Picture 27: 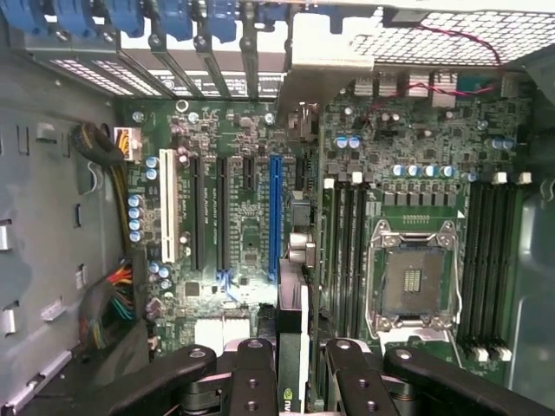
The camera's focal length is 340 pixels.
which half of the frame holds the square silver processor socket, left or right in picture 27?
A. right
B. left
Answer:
A.
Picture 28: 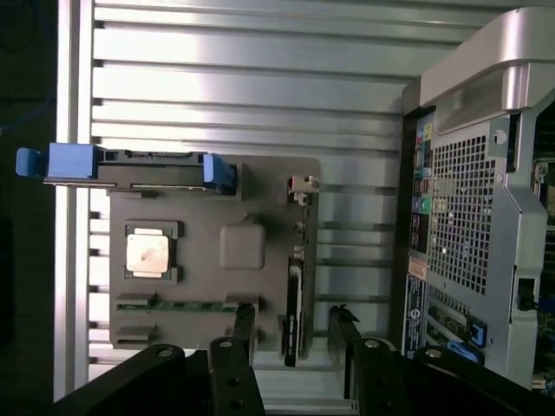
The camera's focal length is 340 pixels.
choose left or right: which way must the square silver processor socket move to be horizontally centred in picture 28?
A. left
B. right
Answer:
B.
